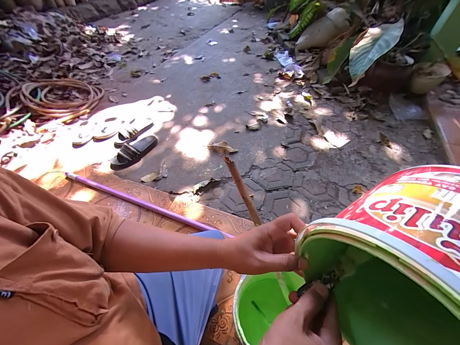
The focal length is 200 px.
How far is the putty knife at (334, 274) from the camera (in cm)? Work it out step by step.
Edges: (299, 298), (358, 248)
True size across the view ≈ 11.0 cm
Apparent size = sqrt((358 - 299)^2 + (298 - 248)^2) = 77 px
Distance from the camera = focal length * true size / apparent size = 200 * 11.0 / 77 = 28.6 cm
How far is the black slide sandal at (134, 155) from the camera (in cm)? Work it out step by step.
Edges: (113, 170), (152, 135)
True size across the view ≈ 28.8 cm
Apparent size = sqrt((152 - 113)^2 + (170 - 135)^2) = 52 px
Distance from the camera = focal length * true size / apparent size = 200 * 28.8 / 52 = 110.8 cm
